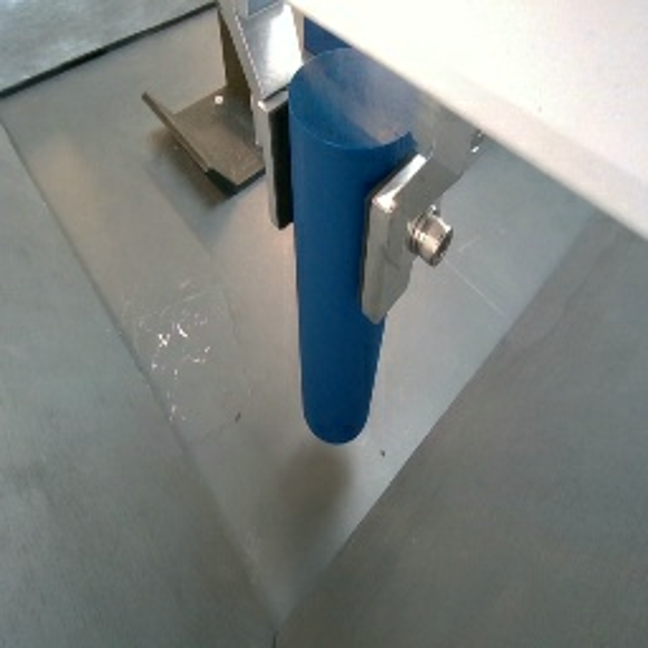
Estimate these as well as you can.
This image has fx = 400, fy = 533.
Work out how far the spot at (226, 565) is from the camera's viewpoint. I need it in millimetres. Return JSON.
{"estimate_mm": 225}
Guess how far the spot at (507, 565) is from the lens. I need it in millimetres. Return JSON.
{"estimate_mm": 170}
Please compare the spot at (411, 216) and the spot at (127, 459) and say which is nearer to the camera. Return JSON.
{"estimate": "spot at (411, 216)"}
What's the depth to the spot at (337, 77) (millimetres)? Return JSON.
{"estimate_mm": 122}
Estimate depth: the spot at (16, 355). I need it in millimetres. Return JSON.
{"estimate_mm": 230}
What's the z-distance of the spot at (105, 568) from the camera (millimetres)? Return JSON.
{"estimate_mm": 183}
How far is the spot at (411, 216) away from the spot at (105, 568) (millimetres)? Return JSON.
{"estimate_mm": 181}
